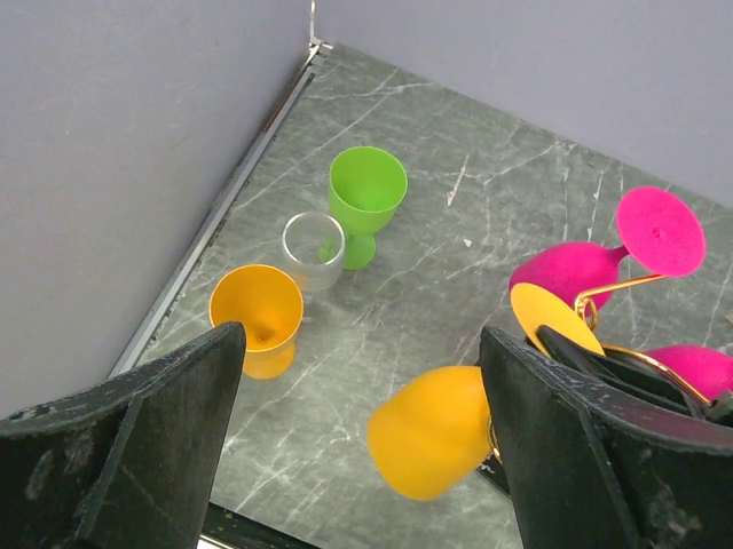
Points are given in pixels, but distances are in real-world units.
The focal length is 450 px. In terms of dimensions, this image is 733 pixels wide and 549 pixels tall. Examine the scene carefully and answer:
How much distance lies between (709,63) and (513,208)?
0.30 metres

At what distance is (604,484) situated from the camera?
7.4cm

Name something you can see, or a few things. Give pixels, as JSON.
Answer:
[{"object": "clear glass", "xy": [312, 247]}, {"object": "held glass", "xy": [434, 432]}]

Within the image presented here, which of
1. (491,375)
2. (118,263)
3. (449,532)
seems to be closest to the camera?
(491,375)

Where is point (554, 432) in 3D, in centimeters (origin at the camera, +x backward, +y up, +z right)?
(-9.4, -3.3, 4.0)

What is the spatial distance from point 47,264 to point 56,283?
0.03 metres

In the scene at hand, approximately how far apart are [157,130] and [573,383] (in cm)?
45.1

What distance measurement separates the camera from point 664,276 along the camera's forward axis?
322mm

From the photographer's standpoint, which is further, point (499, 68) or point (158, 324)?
point (499, 68)

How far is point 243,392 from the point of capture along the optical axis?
53.2cm

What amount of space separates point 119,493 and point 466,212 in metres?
0.64

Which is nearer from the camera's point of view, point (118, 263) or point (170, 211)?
point (118, 263)

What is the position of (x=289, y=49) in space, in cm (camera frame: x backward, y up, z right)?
(-68.8, 35.3, -11.8)

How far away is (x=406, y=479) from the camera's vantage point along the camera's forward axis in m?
0.32

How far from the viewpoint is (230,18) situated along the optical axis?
1.578ft

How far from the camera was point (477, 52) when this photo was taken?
686 mm

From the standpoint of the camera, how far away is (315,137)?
68.2cm

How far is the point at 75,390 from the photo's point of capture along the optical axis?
486 millimetres
